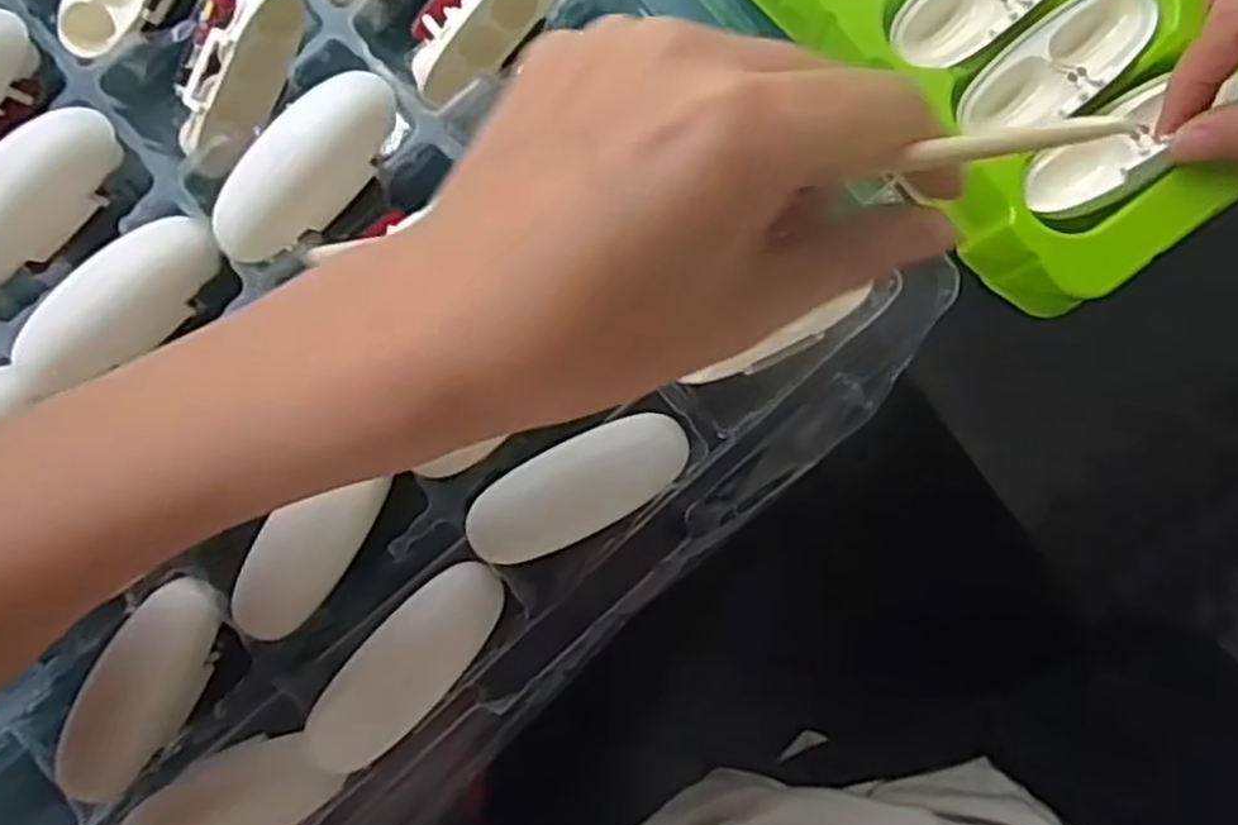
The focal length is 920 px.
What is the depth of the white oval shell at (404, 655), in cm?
26.5
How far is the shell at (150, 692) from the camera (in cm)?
27.1
